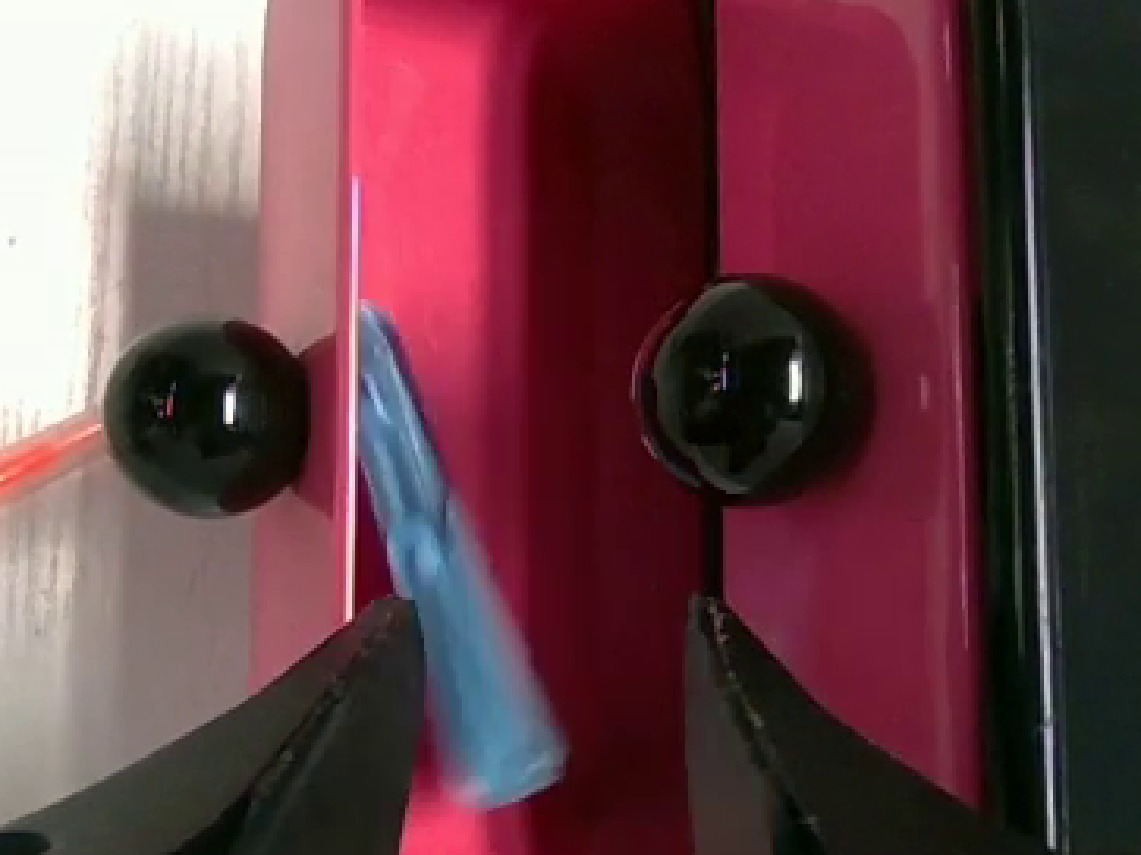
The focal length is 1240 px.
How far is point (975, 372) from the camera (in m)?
0.15
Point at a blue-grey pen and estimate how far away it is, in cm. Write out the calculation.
Location: (491, 711)
Edges: (358, 389), (521, 798)
Size in pixels = √((521 - 358)² + (798 - 389)²) = 440 px
Actual size ≈ 6.6 cm
Depth = focal length × actual size / size in pixels = 1240 × 6.6 / 440 = 18.6 cm
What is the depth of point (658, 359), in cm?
16.0
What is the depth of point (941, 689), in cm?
14.7
